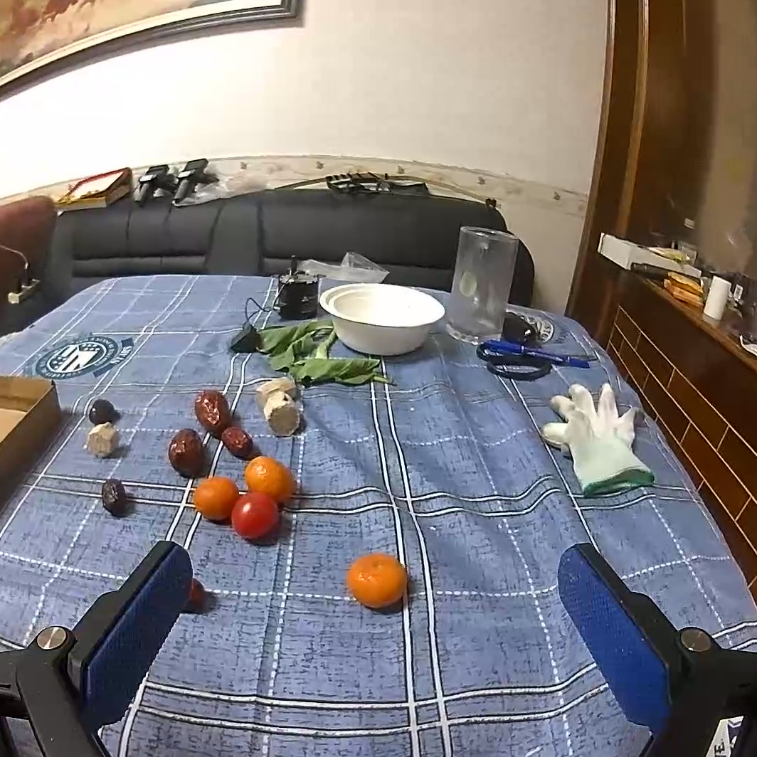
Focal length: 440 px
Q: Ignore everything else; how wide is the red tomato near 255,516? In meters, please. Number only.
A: 0.031
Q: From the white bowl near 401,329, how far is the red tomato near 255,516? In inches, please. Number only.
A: 10.9
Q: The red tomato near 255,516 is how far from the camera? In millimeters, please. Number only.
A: 256
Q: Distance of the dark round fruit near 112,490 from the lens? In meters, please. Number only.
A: 0.265
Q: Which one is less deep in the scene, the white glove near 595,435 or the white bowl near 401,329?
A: white glove
